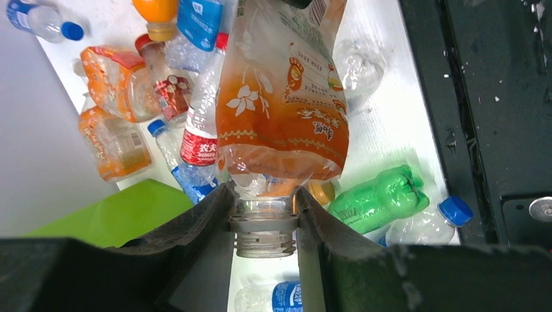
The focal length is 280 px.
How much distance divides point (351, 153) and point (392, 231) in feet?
0.37

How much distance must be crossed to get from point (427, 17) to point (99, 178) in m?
0.73

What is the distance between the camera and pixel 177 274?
6.1cm

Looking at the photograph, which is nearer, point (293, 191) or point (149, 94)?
point (293, 191)

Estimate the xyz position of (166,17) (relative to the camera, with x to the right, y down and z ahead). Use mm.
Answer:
(-151, -200, 393)

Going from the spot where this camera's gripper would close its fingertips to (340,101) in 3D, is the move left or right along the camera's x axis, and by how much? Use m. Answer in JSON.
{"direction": "right", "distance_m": 0.038}

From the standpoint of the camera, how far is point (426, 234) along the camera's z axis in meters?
0.33

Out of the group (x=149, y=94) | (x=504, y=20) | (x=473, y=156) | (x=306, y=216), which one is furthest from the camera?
(x=149, y=94)

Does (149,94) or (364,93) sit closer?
(364,93)

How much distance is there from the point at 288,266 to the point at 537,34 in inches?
18.22

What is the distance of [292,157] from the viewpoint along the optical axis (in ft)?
0.36

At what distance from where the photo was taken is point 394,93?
32.2cm

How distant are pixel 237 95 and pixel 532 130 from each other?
31.6cm

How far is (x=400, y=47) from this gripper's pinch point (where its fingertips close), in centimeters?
24.8

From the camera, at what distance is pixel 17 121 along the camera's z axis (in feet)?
1.88

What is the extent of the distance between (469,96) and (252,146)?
0.29 meters

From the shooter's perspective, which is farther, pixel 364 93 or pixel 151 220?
pixel 151 220

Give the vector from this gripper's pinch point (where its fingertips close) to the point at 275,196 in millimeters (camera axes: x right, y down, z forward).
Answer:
(5, -2, -36)

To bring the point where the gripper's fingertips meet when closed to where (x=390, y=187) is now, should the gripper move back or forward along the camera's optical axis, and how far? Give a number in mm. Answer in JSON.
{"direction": "forward", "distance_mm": 170}

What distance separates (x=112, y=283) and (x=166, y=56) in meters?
0.44

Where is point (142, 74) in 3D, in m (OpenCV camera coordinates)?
(-0.209, -0.135, 0.444)

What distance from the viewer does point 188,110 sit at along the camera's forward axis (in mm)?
389

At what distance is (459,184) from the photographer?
33.0cm

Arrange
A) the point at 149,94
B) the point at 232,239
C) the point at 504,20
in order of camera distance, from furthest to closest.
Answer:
the point at 149,94 > the point at 504,20 > the point at 232,239

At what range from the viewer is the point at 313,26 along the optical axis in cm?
15.0

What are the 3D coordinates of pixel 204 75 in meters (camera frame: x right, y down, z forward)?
(-0.095, -0.114, 0.382)

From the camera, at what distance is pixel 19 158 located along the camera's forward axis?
22.23 inches
